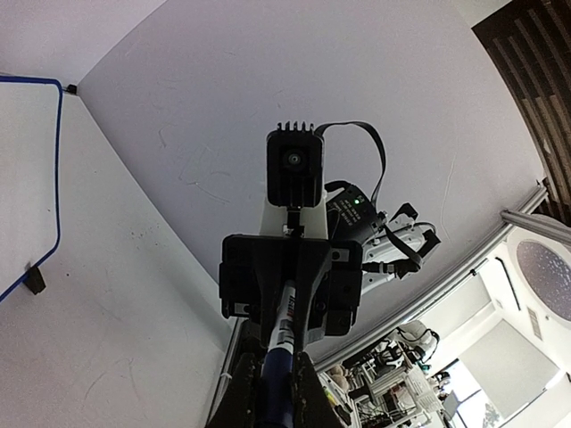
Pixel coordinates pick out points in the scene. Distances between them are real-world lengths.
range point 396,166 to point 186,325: 58.3 cm.
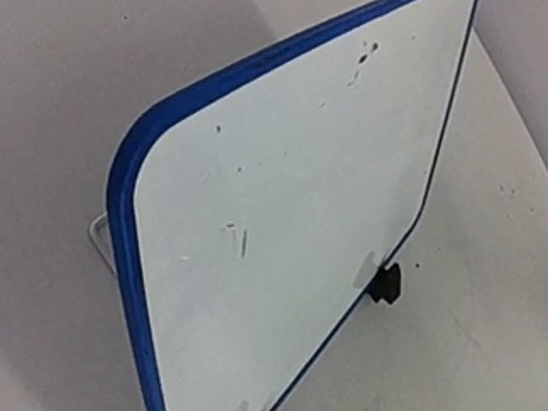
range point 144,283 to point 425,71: 21.7 cm.
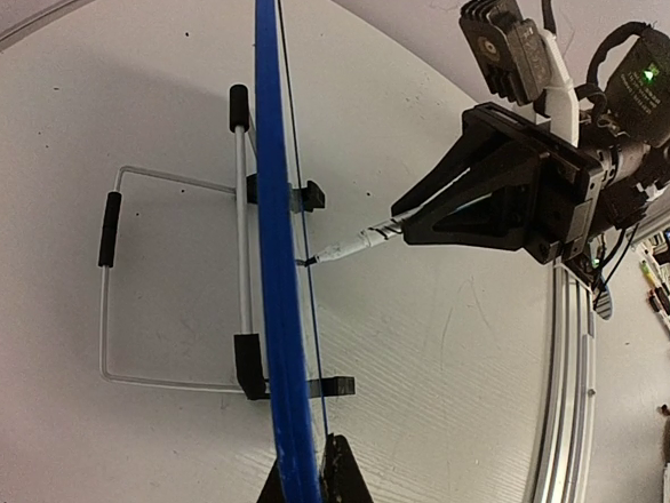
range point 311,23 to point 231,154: 30.9 cm.
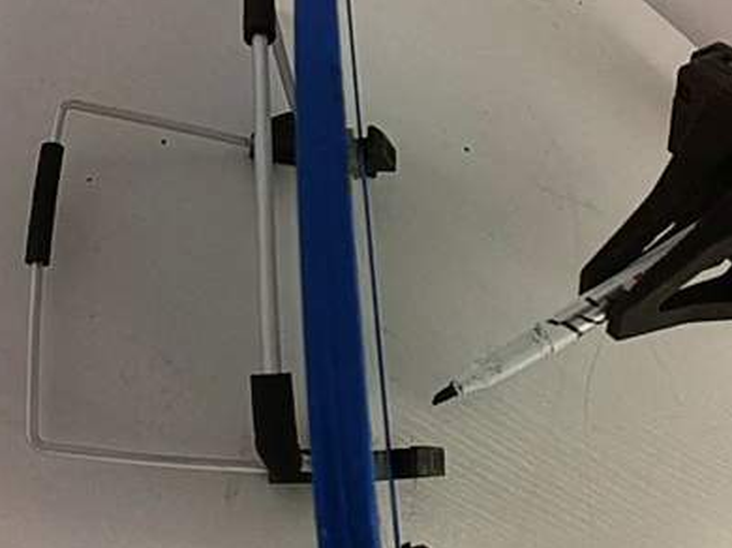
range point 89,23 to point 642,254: 30.1 cm.
